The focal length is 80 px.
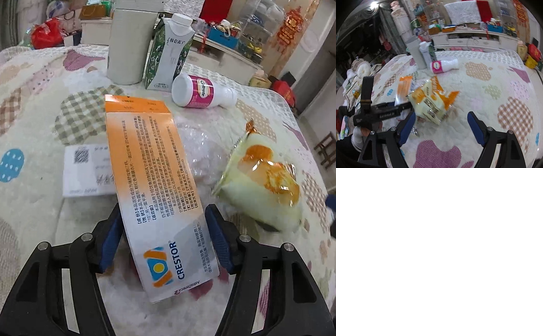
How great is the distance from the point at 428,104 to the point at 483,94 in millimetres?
147

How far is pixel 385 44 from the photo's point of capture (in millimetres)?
1834

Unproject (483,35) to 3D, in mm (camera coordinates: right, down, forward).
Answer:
(847, -1098, 1078)

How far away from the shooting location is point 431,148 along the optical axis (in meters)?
0.14

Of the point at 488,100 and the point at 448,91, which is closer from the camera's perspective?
the point at 488,100

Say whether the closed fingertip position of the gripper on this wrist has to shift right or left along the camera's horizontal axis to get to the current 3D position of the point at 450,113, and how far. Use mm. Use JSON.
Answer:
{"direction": "right", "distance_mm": 24}

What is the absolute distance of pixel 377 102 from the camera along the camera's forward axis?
0.31 metres

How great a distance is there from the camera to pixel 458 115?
0.18m

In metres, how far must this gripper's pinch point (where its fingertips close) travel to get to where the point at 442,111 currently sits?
0.04

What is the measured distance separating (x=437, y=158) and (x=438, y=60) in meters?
0.40

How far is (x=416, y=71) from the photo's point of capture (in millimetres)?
373

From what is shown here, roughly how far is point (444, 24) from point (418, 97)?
2060mm

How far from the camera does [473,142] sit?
0.426 feet

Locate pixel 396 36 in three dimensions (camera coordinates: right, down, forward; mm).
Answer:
(-1219, -1580, 1606)

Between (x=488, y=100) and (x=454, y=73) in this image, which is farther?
(x=454, y=73)

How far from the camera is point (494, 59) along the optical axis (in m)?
0.29

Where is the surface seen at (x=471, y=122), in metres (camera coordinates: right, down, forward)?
(0.041, 0.040, 0.092)

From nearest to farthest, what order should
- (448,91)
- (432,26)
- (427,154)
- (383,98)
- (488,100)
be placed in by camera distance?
(427,154) → (488,100) → (448,91) → (383,98) → (432,26)

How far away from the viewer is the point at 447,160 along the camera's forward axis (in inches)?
4.64

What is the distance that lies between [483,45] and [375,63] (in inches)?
137.91

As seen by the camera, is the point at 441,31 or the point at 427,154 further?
the point at 441,31

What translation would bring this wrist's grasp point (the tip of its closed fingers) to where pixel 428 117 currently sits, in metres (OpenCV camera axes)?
(-0.025, 0.015, 0.027)

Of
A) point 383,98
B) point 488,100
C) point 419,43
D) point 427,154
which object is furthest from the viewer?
point 383,98

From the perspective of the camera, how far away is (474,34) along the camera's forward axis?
118.5cm

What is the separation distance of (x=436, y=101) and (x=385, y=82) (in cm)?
43.7

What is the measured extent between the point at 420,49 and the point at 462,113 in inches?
10.96

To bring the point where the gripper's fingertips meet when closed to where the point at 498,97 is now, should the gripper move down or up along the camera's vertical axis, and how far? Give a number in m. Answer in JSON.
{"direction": "up", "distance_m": 0.022}
